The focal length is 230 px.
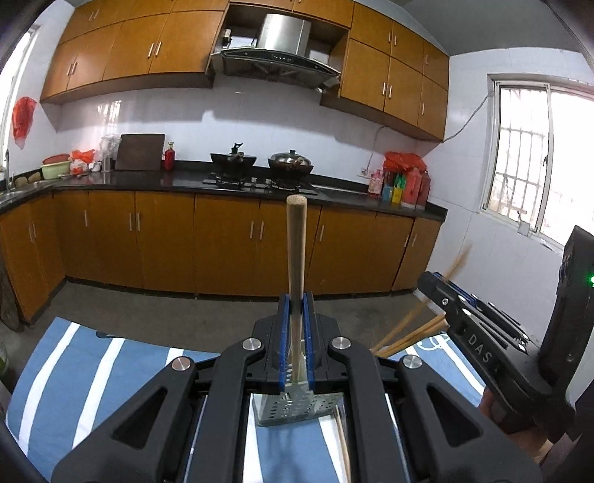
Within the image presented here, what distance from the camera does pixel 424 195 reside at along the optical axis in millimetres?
1868

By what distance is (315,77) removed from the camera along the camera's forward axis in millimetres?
1348

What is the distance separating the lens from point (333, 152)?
188.1cm

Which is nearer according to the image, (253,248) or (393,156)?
(253,248)

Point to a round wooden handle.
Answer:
[296, 260]

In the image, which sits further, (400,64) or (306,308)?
(400,64)

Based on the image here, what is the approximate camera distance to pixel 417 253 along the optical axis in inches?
70.95

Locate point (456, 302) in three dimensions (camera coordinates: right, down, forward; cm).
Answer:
(10.8, 4.2, 12.3)

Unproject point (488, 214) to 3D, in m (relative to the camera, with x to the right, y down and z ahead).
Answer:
(1.514, -0.212, 1.323)

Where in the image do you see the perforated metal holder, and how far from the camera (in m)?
(293, 408), 0.263 m

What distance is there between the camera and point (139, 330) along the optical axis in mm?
1037

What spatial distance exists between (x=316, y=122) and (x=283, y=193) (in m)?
0.846

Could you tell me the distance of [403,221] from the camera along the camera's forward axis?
1.633m

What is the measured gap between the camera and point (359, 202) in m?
1.590

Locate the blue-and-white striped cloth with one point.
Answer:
(92, 371)

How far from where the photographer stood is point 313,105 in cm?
168.4

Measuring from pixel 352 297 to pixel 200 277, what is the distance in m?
1.205

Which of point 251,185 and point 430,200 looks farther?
point 430,200

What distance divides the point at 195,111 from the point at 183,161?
0.414m

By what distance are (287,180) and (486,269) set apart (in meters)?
1.664
